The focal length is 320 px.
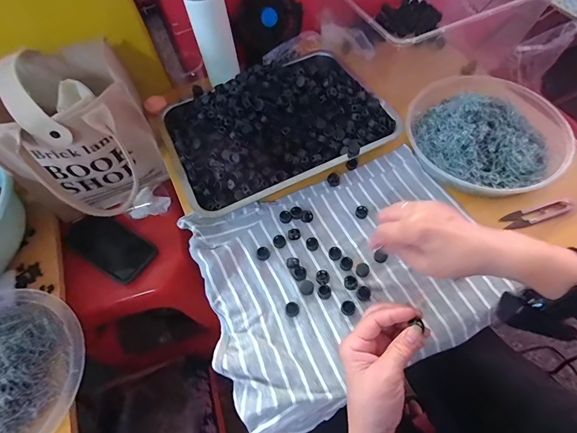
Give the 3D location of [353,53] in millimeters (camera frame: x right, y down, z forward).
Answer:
(126, -317, 629)

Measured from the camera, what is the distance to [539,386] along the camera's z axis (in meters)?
0.395

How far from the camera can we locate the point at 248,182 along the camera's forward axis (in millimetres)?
454

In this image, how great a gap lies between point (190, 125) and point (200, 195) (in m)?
0.125

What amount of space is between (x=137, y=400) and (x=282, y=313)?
0.441 metres

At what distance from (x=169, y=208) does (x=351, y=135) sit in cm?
34.8

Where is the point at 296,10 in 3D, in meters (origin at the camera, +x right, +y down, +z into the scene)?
(0.015, -0.362, 0.568)

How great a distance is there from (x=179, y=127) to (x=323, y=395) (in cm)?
43.0

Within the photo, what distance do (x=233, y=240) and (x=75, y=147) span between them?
25.7 cm

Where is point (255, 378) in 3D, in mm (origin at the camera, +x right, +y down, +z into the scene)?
(-38, 184, 367)

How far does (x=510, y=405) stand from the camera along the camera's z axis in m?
0.378

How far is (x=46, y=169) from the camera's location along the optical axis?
0.485 m

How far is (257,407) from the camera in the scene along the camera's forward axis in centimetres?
35.5

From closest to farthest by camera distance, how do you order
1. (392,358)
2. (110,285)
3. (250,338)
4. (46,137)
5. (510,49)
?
(392,358) < (250,338) < (46,137) < (110,285) < (510,49)

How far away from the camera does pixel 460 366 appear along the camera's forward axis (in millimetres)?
403

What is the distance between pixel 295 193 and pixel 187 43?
37.8 cm

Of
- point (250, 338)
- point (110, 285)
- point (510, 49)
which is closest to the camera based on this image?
point (250, 338)

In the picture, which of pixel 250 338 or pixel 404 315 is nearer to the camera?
pixel 404 315

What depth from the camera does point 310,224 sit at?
46.2 centimetres

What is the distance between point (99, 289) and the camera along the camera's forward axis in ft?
1.782

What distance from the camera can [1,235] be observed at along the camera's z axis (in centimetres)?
48.6

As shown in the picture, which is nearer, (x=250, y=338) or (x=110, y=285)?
(x=250, y=338)

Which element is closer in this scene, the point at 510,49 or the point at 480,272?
the point at 480,272
